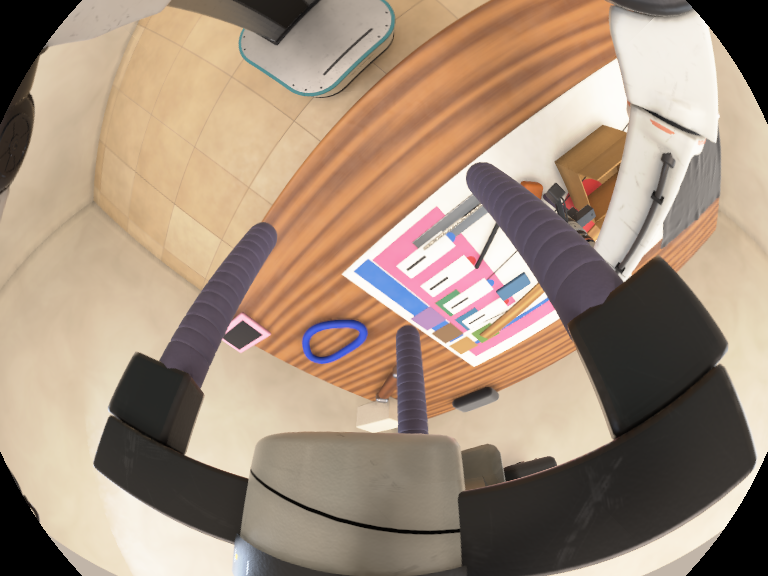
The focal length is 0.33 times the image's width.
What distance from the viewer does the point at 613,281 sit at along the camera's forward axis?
33 mm

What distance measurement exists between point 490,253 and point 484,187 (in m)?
0.546

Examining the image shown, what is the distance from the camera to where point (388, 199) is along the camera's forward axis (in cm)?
50.3

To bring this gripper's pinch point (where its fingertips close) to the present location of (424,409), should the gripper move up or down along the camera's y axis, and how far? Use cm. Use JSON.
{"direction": "down", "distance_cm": 8.8}

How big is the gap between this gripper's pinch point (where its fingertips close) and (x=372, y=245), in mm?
446

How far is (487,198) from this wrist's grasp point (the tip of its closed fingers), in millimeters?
71

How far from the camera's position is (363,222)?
53.8 centimetres

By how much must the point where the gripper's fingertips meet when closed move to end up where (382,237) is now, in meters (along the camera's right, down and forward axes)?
(-0.002, -0.094, 0.419)

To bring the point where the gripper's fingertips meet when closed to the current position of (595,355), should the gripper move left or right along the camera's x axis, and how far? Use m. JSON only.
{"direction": "right", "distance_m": 0.036}

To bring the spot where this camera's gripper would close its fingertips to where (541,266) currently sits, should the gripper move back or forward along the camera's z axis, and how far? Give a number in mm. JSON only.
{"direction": "back", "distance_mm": 89}

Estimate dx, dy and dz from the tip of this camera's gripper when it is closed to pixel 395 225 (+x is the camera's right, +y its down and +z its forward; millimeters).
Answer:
(26, -118, 403)

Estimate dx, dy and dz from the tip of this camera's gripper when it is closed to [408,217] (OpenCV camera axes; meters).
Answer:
(0.054, -0.132, 0.384)

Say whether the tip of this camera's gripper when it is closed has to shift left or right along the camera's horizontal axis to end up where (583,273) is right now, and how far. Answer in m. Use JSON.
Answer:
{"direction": "right", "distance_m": 0.040}

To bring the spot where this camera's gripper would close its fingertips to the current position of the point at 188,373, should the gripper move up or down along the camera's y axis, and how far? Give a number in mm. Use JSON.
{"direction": "down", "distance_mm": 45}

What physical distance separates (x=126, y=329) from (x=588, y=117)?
93.62 inches

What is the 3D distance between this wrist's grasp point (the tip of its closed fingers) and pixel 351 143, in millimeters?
388

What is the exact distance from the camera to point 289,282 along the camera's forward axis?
65.3cm

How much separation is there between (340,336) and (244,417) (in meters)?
1.288

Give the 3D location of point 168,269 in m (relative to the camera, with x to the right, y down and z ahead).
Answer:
(-1.739, -0.149, 1.502)

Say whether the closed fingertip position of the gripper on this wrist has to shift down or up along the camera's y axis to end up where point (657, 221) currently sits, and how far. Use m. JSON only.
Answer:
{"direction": "up", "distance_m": 0.038}
